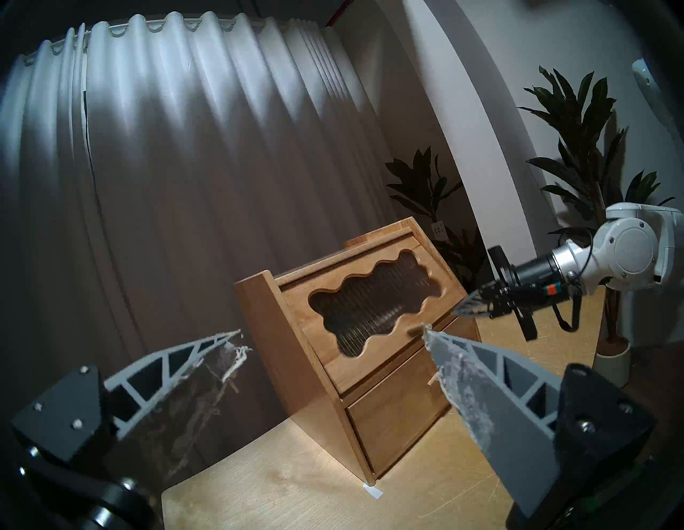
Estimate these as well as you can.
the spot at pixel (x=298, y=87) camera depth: 64.0 inches.
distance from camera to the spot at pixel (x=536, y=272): 12.2 inches.
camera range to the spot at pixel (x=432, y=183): 66.4 inches.
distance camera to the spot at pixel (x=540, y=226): 42.9 inches.
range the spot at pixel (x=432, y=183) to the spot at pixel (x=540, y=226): 30.0 inches.
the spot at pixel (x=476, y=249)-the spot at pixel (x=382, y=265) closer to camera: The spot at pixel (x=382, y=265).
